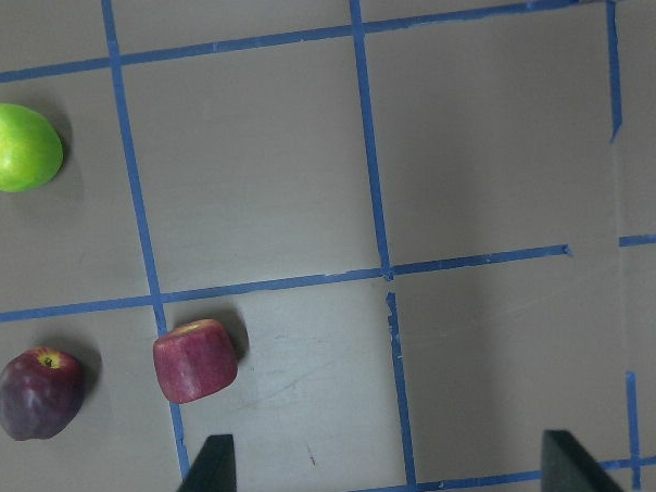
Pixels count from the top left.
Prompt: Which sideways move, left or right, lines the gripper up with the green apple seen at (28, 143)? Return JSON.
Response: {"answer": "left"}

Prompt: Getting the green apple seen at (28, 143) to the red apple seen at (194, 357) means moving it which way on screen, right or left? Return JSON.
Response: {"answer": "right"}

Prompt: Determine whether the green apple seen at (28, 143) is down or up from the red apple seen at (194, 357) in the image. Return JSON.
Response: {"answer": "up"}

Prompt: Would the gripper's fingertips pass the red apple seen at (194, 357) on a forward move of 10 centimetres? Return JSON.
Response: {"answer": false}

